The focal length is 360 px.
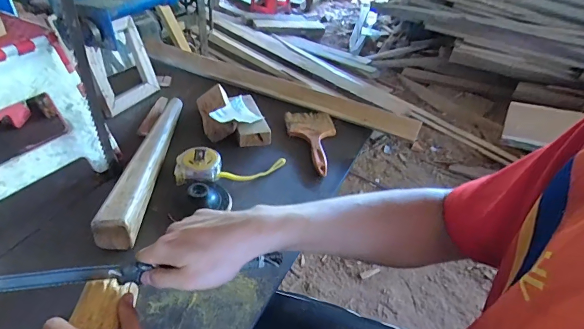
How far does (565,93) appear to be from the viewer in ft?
6.351

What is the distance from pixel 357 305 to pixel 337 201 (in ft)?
3.173

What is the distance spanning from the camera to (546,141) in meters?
1.583

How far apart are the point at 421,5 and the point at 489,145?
87.6cm

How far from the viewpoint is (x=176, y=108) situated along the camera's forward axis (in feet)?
2.237

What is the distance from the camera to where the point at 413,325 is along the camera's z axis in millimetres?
1226

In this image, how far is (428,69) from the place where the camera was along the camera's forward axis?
2427 mm

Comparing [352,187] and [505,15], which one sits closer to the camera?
[352,187]

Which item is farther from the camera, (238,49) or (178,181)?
(238,49)

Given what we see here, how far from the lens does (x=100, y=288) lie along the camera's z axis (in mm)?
362

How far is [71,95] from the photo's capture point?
502 millimetres

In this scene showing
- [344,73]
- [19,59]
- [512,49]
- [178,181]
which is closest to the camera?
[19,59]

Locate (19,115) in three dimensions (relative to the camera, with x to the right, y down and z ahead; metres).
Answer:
(-0.503, -0.090, 0.636)

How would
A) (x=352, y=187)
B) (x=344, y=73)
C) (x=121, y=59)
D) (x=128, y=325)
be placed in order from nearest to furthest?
1. (x=128, y=325)
2. (x=121, y=59)
3. (x=352, y=187)
4. (x=344, y=73)

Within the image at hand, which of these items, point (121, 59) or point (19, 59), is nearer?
point (19, 59)

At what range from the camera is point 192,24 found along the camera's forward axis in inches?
90.96

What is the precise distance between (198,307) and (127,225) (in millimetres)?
134

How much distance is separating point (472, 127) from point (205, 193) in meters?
1.960

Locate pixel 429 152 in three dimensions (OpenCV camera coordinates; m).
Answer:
(0.702, -0.057, 1.957)

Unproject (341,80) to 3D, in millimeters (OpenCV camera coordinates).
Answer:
(293, -512, 2302)

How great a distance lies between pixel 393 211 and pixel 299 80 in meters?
1.973

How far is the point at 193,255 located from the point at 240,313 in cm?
10.8

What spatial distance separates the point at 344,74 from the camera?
2.445 m
